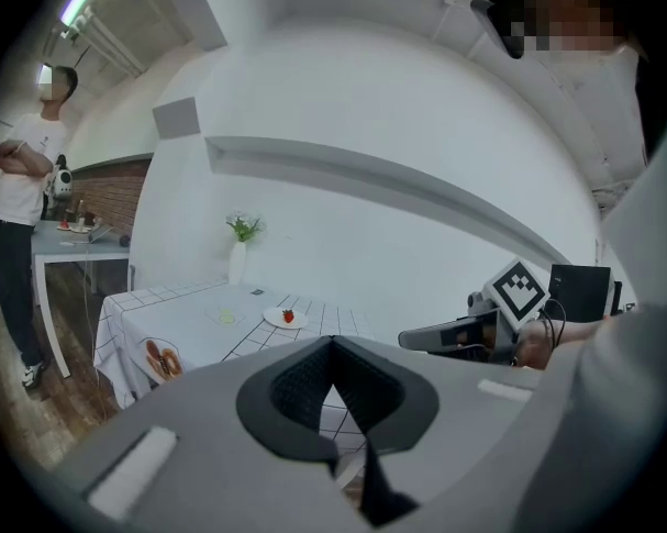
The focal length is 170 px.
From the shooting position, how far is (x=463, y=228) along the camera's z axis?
770mm

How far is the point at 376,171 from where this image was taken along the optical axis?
0.735m

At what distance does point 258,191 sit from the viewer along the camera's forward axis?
0.779m

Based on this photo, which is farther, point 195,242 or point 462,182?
point 195,242

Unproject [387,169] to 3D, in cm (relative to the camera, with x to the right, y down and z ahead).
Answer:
(25.1, -45.1, 68.1)

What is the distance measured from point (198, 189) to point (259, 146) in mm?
454

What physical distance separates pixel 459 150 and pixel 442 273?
2.070 ft

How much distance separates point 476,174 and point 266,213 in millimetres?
1056

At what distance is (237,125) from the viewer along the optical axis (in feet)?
1.917

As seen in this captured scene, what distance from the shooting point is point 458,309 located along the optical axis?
823 mm

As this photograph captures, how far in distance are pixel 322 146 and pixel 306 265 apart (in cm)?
55.8

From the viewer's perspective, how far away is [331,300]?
2.718ft

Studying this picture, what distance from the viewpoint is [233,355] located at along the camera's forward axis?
310 millimetres

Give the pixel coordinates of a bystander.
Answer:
(15, 199)

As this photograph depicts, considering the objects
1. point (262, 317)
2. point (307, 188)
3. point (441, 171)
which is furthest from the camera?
point (307, 188)

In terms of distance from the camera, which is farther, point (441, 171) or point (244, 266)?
point (244, 266)

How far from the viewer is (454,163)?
569mm

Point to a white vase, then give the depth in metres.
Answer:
(240,267), 0.759 metres

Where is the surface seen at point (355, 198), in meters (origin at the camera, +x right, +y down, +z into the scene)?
(0.108, -0.337, 0.774)
